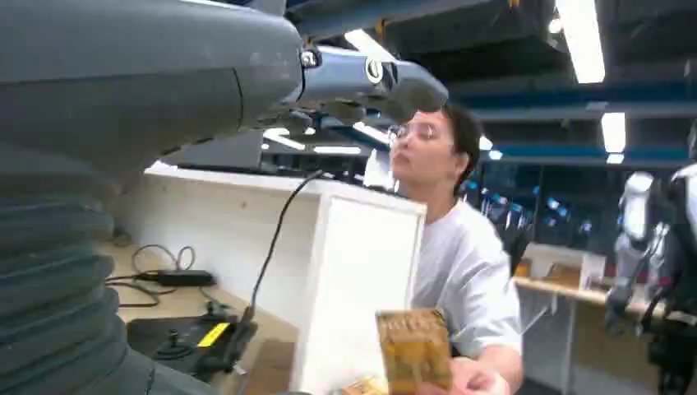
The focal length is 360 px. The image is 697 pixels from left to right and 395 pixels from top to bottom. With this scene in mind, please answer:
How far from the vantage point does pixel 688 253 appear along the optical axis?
1.467 m

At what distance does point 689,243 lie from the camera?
1464mm

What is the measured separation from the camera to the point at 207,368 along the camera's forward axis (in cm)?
34.4

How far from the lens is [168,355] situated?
0.344 metres

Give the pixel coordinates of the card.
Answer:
(416, 350)

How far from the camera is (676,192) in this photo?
1.534 metres

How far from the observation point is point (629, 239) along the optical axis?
157.1 centimetres
